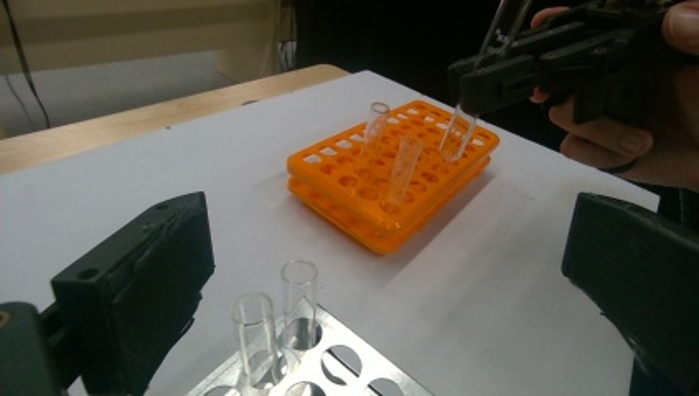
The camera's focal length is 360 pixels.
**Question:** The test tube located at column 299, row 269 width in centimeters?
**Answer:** 1.3

